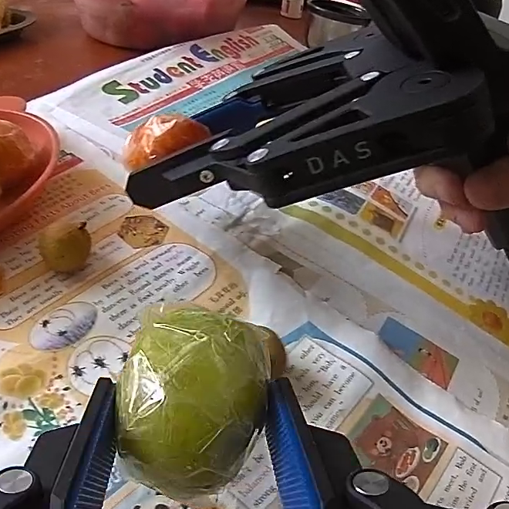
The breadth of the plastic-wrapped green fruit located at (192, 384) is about 0.03 metres.
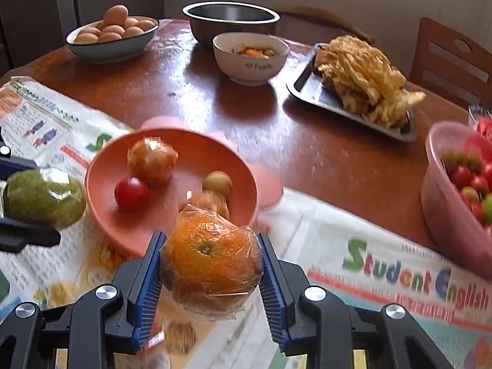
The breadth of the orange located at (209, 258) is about 0.04 metres.
